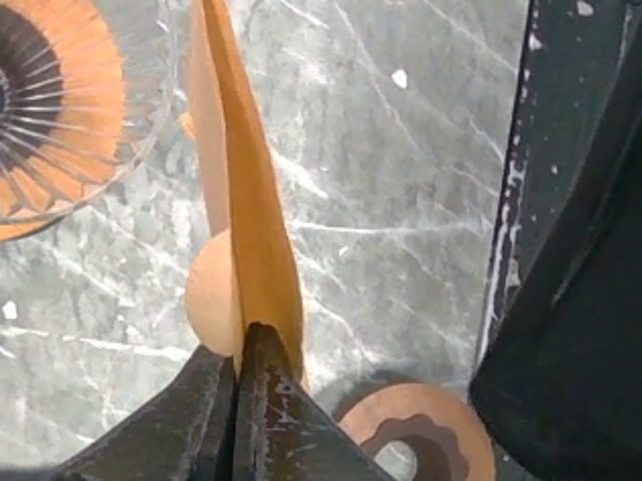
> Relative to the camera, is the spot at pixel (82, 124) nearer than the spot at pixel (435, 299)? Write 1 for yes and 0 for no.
1
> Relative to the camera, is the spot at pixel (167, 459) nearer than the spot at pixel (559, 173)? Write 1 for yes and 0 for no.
1
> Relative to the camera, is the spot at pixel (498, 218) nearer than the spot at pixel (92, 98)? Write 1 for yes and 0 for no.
0
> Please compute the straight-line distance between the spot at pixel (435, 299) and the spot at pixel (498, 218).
6.2 centimetres.
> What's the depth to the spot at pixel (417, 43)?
45.7 centimetres.
